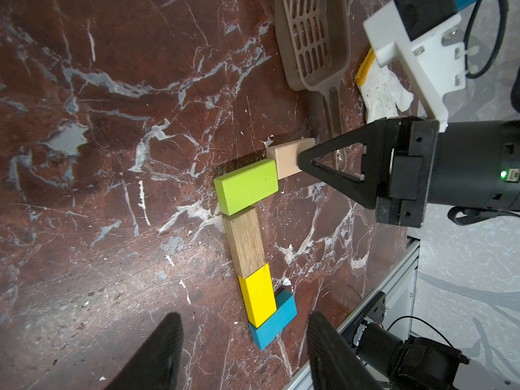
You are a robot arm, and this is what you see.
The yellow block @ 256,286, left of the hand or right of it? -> Right.
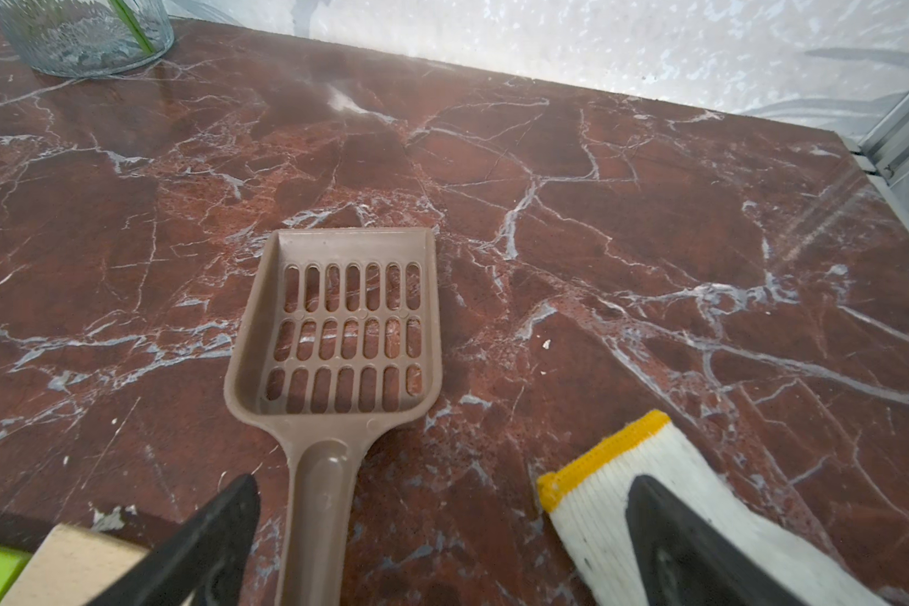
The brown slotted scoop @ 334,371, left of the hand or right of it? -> Left.
